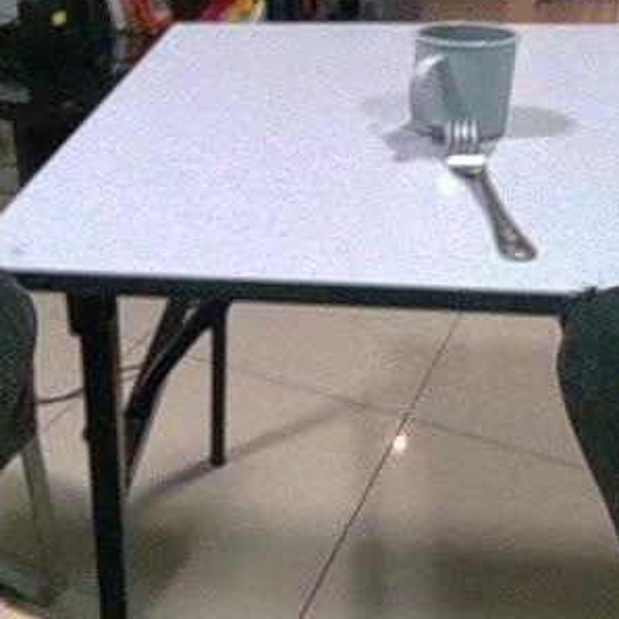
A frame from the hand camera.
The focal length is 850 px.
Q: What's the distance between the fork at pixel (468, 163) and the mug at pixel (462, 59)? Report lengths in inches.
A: around 3.1 inches
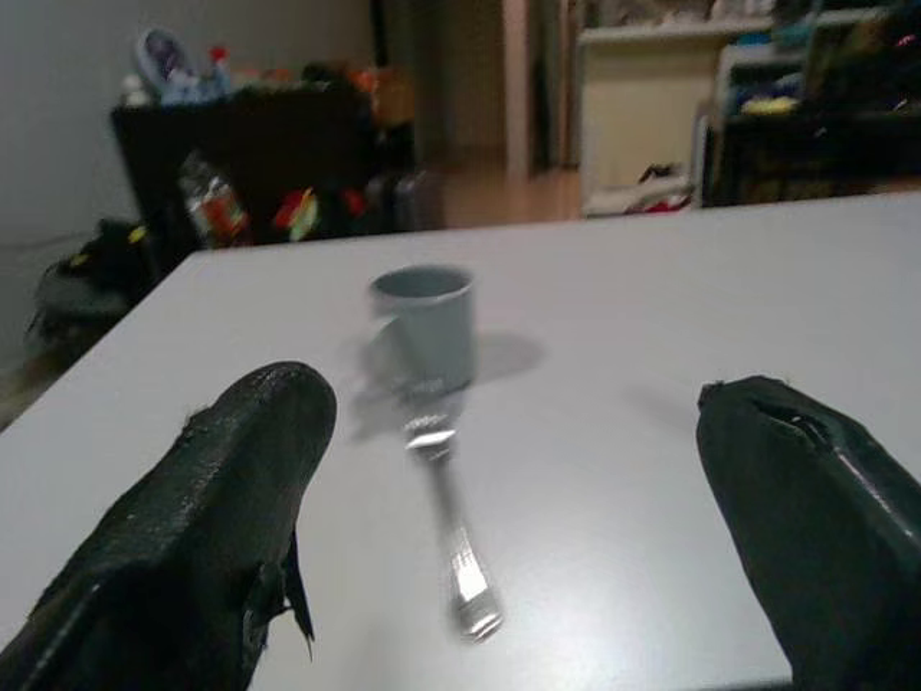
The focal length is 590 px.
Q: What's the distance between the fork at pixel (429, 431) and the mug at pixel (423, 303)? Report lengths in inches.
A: around 3.4 inches
